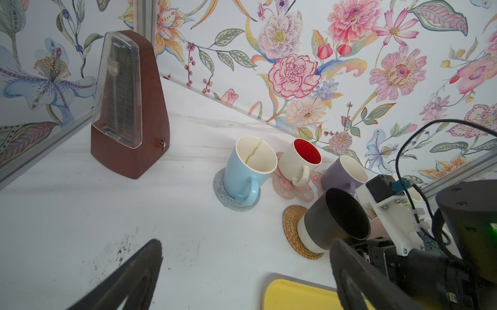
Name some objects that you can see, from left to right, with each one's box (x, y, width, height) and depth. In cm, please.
- brown metronome: [91, 30, 79, 149], 26.2 cm
- blue coaster: [213, 168, 48, 44], 34.6 cm
- light blue mug: [224, 136, 54, 70], 37.1 cm
- pink flower coaster: [271, 152, 43, 50], 44.2 cm
- white mug: [278, 138, 44, 49], 40.8 cm
- woven coaster: [283, 205, 41, 55], 38.8 cm
- black and white mug: [297, 188, 74, 65], 34.9 cm
- pink flower coaster: [310, 169, 17, 28], 52.1 cm

